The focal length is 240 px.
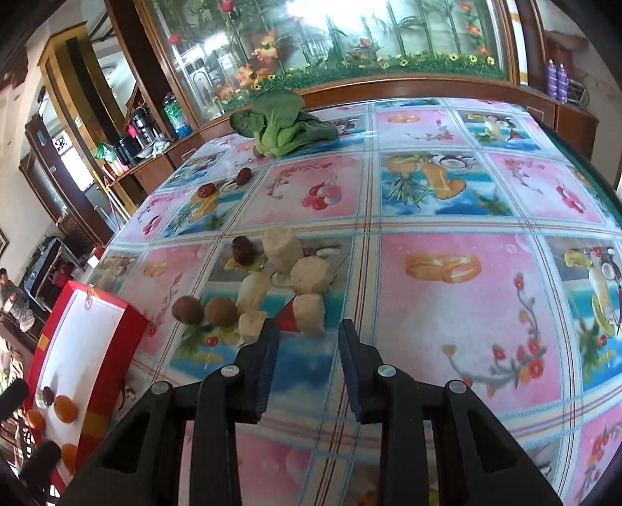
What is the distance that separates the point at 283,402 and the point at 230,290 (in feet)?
0.327

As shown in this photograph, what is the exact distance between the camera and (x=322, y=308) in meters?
0.136

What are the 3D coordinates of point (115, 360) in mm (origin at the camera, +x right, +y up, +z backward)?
(-168, -85, -145)

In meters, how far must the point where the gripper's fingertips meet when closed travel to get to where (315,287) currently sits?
0.026

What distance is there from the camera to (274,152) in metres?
0.325

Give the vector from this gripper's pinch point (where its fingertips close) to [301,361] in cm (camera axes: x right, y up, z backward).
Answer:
(-0.5, -2.0, -0.1)

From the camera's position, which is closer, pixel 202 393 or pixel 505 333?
pixel 202 393

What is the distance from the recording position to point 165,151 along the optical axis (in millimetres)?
1129

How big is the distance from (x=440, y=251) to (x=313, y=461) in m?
0.152

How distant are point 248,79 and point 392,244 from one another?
1275 mm

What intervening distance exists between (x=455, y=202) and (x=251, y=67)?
4.121 ft

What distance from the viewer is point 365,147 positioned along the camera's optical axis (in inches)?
11.10

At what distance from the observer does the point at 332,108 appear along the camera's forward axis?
1.330 feet

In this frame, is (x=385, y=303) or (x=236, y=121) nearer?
(x=385, y=303)

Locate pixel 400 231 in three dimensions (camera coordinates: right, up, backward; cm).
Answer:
(7.0, 2.5, -17.1)

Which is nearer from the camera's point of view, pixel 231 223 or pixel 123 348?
pixel 123 348

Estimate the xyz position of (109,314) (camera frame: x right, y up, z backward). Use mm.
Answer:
(-236, -60, -207)

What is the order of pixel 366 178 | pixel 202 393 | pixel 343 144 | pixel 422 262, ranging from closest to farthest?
1. pixel 202 393
2. pixel 422 262
3. pixel 366 178
4. pixel 343 144

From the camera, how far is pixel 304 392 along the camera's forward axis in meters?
0.117

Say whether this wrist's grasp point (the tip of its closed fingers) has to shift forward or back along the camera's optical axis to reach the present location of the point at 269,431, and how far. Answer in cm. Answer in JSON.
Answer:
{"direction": "back", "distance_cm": 2.3}

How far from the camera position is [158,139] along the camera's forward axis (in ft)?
3.863

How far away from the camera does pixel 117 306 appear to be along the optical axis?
20.6cm

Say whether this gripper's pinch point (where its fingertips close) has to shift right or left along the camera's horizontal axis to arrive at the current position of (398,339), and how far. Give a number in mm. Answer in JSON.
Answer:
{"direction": "right", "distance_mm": 49}

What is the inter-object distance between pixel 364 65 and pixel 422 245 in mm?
1150

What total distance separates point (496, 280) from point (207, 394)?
16.8 centimetres

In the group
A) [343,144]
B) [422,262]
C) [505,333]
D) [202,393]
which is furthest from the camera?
[343,144]

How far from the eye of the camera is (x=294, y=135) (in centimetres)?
31.4
